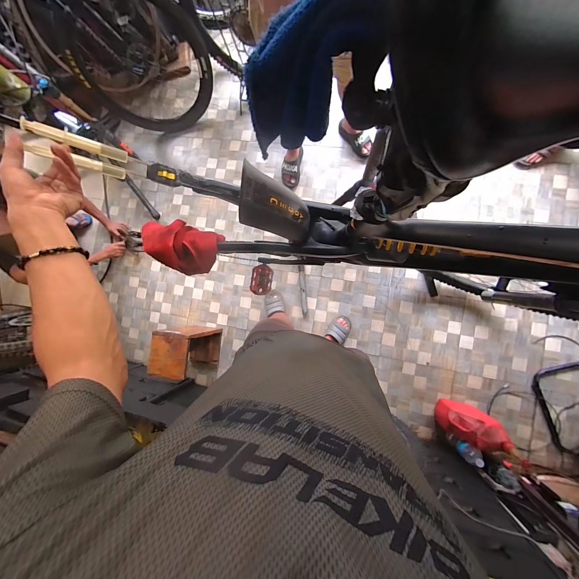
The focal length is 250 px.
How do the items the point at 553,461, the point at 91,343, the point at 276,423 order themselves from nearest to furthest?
the point at 276,423 → the point at 91,343 → the point at 553,461

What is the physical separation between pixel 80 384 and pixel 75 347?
0.07 meters

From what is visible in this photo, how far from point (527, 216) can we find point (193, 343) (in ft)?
6.73

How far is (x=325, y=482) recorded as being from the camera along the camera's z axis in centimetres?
21.8

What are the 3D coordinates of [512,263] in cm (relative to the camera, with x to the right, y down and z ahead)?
(80.5, -9.4, 91.2)

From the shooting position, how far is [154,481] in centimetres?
19.2

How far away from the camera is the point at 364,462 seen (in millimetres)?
247

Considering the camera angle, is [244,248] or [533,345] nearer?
[244,248]

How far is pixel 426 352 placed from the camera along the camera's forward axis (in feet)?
4.68

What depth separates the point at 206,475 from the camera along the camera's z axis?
0.656 ft

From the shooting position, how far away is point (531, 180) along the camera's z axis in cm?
134.4

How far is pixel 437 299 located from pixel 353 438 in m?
1.39

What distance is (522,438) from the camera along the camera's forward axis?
1306 millimetres

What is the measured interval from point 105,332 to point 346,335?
1262mm

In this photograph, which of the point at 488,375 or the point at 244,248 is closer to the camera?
the point at 244,248

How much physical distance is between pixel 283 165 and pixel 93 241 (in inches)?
58.65

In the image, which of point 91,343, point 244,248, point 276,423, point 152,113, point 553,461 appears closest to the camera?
point 276,423

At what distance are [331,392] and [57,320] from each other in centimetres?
38.7

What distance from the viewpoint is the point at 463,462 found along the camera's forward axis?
1.27 meters

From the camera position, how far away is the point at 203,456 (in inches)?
8.41

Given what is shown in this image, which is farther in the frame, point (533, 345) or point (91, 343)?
point (533, 345)

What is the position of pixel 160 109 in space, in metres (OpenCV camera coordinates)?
(-0.897, -1.250, 1.754)

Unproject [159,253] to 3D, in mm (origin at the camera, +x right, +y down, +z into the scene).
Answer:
(-296, -81, 575)
